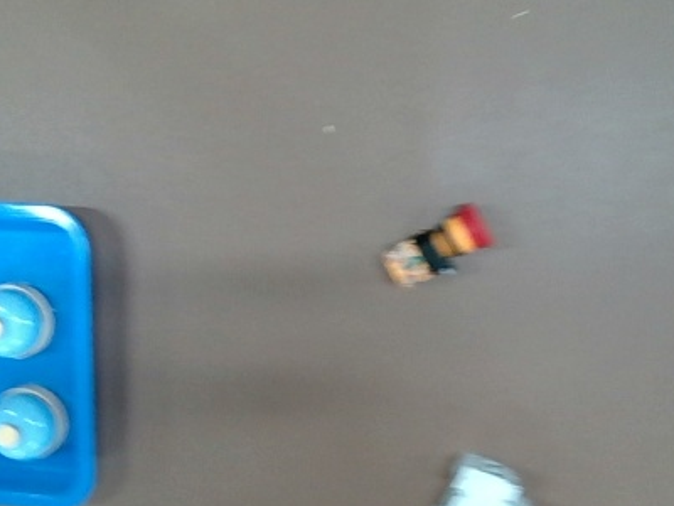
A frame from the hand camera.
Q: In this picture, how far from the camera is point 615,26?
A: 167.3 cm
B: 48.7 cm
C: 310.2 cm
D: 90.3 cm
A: B
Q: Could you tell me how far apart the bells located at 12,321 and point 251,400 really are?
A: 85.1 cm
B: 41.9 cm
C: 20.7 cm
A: C
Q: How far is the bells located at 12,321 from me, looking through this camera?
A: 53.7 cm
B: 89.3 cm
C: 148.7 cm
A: A
